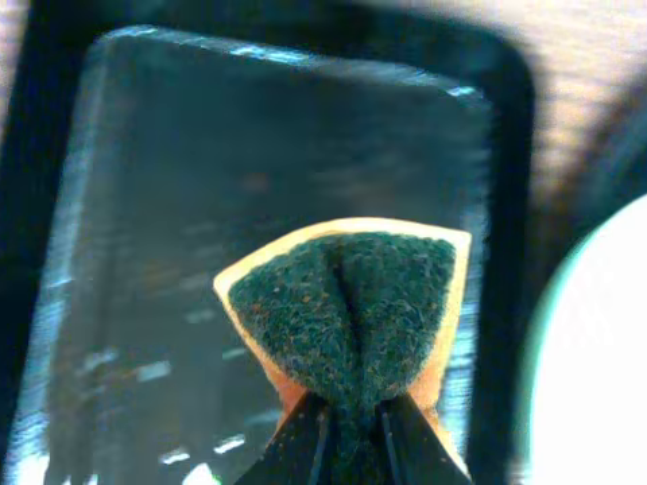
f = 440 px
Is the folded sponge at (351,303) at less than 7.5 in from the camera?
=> yep
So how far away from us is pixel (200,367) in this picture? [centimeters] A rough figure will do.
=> 18 cm
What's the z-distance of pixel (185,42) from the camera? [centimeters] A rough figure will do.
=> 19 cm
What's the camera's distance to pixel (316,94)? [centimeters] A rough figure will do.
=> 19 cm
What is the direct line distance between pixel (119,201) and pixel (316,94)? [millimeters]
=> 93 mm
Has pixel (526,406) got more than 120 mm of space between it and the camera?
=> yep
